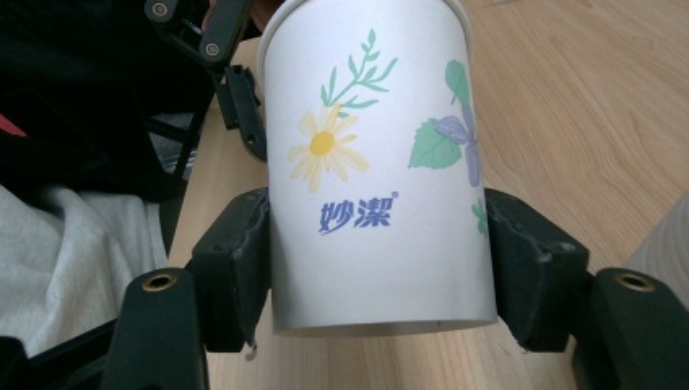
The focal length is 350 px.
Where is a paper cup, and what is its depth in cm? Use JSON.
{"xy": [384, 272], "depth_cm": 6.7}
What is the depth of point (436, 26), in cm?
8.0
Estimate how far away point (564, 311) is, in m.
0.068
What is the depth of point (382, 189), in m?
0.070
